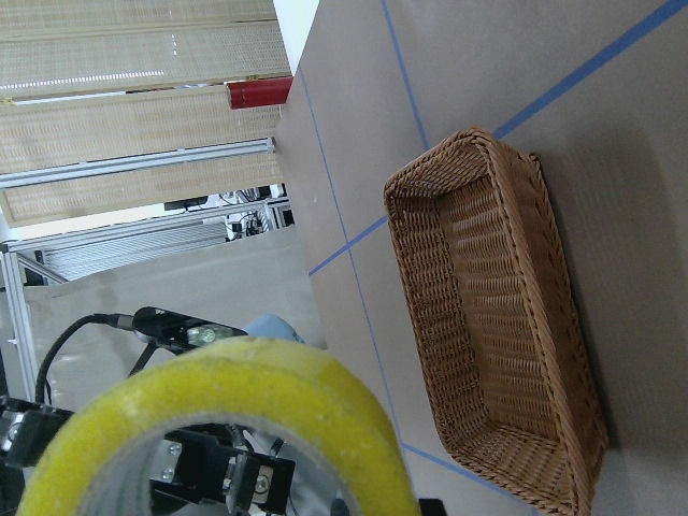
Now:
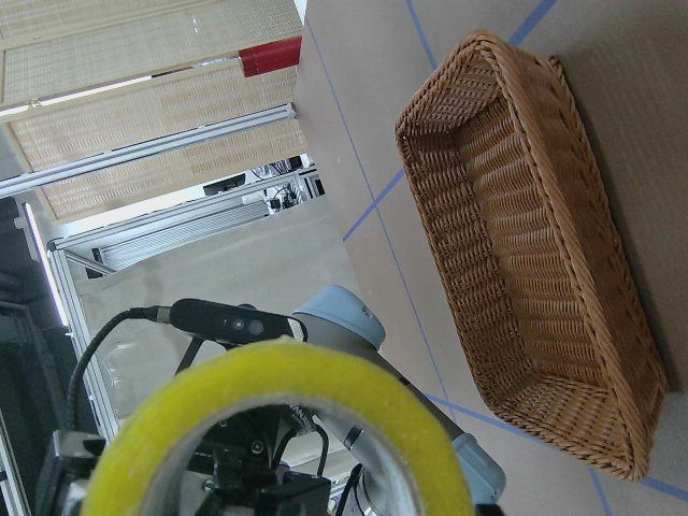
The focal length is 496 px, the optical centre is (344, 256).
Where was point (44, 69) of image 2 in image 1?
[21, 70]
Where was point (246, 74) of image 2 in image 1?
[233, 106]
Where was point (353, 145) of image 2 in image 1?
[332, 188]
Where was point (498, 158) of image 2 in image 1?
[475, 228]
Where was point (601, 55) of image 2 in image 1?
[573, 160]
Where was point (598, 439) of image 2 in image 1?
[546, 486]
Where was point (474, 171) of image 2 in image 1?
[452, 235]
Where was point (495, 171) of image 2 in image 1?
[471, 238]
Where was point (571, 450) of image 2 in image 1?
[522, 495]
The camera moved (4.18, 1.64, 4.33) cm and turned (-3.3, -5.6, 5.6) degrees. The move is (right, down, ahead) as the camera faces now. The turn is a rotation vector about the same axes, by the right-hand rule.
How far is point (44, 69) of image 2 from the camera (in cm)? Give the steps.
In image 1: (21, 70)
Lens distortion: small
With the camera's turn undone = (21, 70) rotated by (3.3, 5.6, -5.6) degrees = (63, 78)
Disparity in x = 63 - 44 = 19 px
Pixels from centre = 63 - 344 = -281 px
Depth = (focal length * move right - pixels from centre * move ahead) / disparity = (496 * 4.18 - (-281) * 4.33) / 19 = (2073.28 - (-1216.73)) / 19 = 3290.01 / 19 = 173.2 cm
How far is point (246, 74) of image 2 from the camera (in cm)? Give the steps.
In image 1: (233, 106)
Lens distortion: small
With the camera's turn undone = (233, 106) rotated by (3.3, 5.6, -5.6) degrees = (266, 87)
Disparity in x = 266 - 246 = 20 px
Pixels from centre = 266 - 344 = -78 px
Depth = (focal length * move right - pixels from centre * move ahead) / disparity = (496 * 4.18 - (-78) * 4.33) / 20 = (2073.28 - (-337.74)) / 20 = 2411.02 / 20 = 120.6 cm
